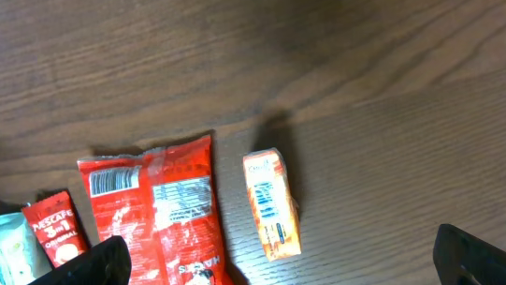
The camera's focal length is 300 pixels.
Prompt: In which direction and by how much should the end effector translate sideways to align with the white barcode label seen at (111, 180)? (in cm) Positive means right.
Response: -12.7

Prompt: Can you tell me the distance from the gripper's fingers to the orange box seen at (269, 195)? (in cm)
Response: 11.3

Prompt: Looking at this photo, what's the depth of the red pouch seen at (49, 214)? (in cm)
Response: 25.8

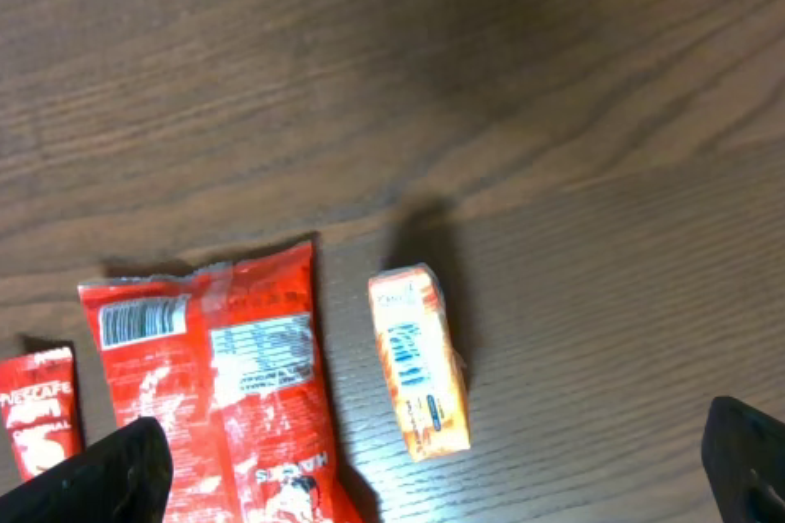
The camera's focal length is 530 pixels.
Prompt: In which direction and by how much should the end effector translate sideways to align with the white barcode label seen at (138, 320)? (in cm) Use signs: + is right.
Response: -12.7

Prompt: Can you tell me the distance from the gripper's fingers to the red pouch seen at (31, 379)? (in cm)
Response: 25.3

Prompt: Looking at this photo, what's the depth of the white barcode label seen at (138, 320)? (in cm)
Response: 23.5

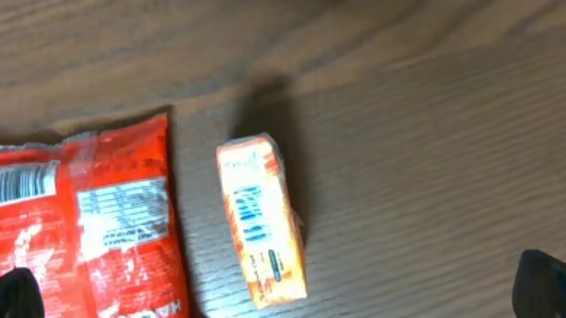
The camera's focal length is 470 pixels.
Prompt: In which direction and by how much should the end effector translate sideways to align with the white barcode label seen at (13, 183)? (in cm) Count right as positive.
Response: -12.7

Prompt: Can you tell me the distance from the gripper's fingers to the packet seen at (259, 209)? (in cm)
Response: 11.3

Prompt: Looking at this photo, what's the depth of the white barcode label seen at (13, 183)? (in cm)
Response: 23.5

